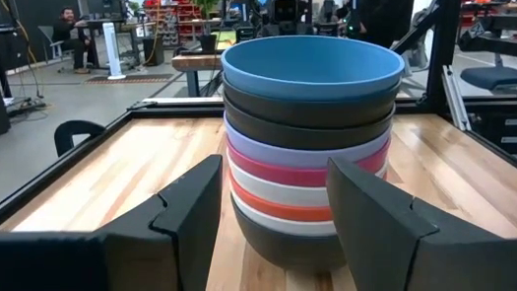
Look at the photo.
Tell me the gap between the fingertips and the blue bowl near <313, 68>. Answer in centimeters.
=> 24.3
